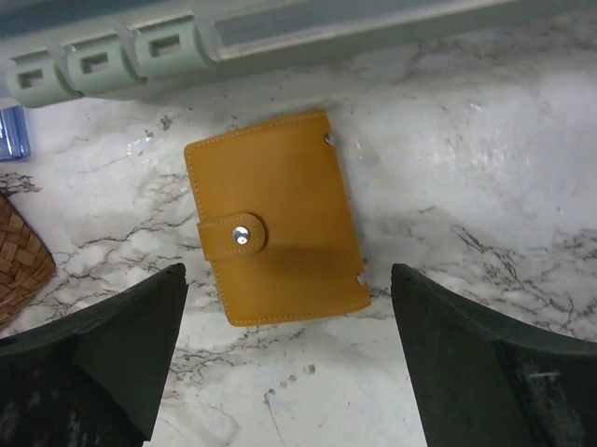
Range to the woven tray @ [28, 267]? Report lengths in millimetres. A rough figure will do. Answer: 224 millimetres
Advance the TCP 100 millimetres along its approach direction: would it remain short of the wallet @ [276, 225]? Answer: No
Does reaching the woven tray @ [28, 267] mean moving the hand left or right? Answer: Left
